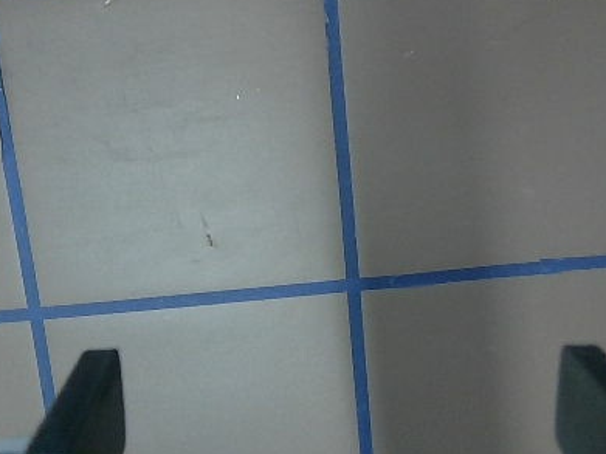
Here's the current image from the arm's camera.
what's the real distance the spot at pixel <364, 253> to the spot at pixel <468, 442>
Answer in cm. Round it.
Answer: about 17cm
Depth of the spot at pixel <431, 290> from the viewer (cm)? Round it.
Answer: about 55cm
Estimate depth: the spot at pixel <535, 196>. Answer in cm. Round it.
Answer: about 53cm
How far away from the viewer does the spot at pixel <481, 13> sit (cm)? Round it.
Answer: about 50cm
Determine whether the spot at pixel <468, 442> is positioned at a distance of less than 120cm from the camera.
Answer: yes
the depth at the spot at pixel <364, 253> (cm)? Round it.
Answer: about 54cm
What distance is the spot at pixel <561, 161> from the camera at (cm)? Round it.
Answer: about 53cm
How far back from the lens is the spot at pixel <282, 416> (cm)? Round it.
Answer: about 57cm
